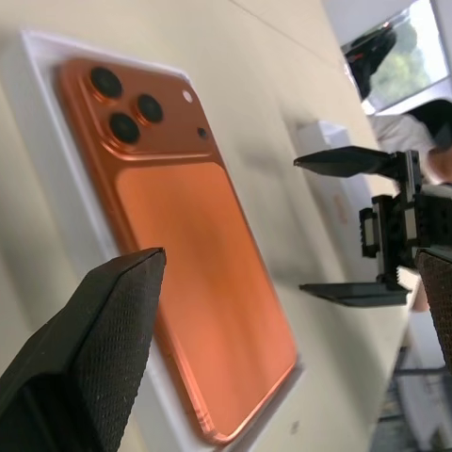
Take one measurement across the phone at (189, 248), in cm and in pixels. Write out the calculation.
Real size: about 15.7 cm
Edges: (113, 63), (256, 412)
Size in the image = sqrt((256 - 113)^2 + (412 - 63)^2) = 377 px
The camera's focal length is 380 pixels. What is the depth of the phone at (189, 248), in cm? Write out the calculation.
Depth = focal length * real size / size in the image = 380 * 15.7 / 377 = 15.8 cm
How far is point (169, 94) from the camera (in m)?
0.177
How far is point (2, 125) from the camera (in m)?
0.131
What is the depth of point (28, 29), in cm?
15.4
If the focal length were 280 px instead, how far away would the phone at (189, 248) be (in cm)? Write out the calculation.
Depth = focal length * real size / size in the image = 280 * 15.7 / 377 = 11.7 cm
